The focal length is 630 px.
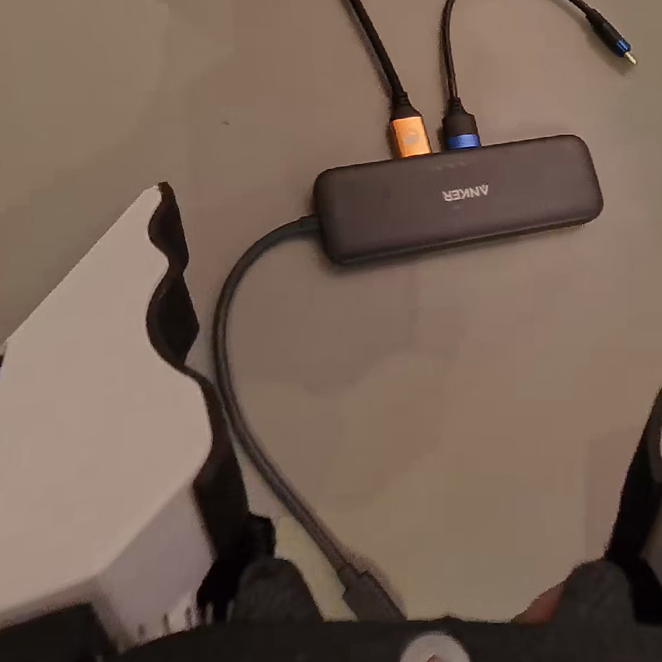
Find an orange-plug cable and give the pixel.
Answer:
(404, 132)

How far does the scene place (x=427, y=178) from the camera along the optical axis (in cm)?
24.6

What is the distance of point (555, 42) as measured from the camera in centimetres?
26.6

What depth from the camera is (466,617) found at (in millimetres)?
241

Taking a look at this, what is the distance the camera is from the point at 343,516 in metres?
0.244

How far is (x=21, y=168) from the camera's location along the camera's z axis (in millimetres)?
255

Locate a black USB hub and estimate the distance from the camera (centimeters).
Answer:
(457,197), 24.6 centimeters

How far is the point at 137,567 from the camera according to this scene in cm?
7.0

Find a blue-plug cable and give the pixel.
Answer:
(460, 140)

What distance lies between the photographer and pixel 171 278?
10.4 centimetres

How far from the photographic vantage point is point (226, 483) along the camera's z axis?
3.17 inches

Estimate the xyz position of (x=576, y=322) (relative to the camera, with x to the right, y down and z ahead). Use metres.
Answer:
(0.106, -0.005, 0.253)
